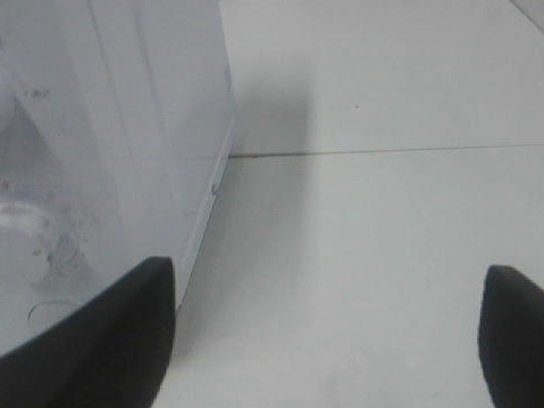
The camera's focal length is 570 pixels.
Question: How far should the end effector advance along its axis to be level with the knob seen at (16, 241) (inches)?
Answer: 5.0

